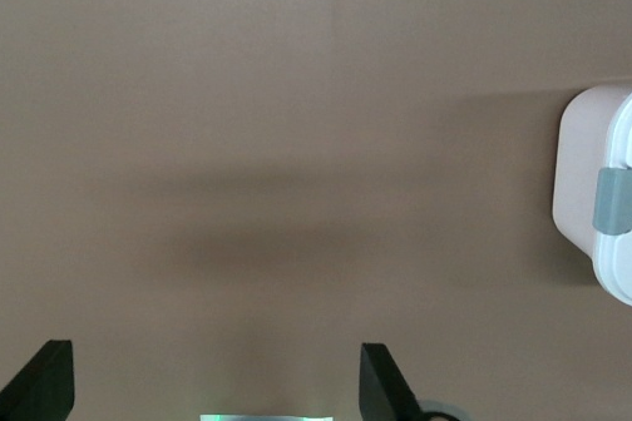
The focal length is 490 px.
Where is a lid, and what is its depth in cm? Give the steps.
Position in the image: (620, 217)
Edges: (620, 108), (620, 298)
Size in pixels = 298 − 108 = 190 px
True size ≈ 19.1 cm
Distance = focal length × true size ÷ size in pixels = 490 × 19.1 ÷ 190 = 49.3 cm
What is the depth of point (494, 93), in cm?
57.7
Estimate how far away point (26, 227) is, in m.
0.649
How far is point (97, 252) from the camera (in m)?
0.652
